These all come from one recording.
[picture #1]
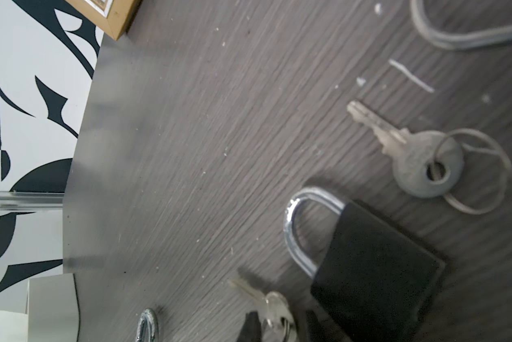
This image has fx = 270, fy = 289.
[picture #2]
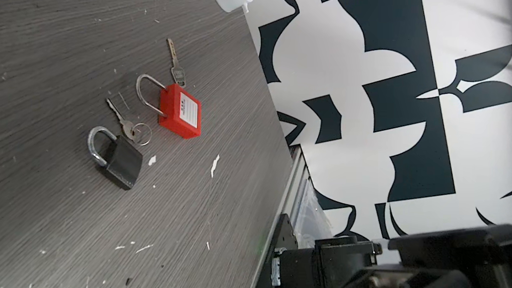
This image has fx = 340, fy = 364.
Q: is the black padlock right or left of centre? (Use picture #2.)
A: left
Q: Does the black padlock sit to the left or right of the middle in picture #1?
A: right
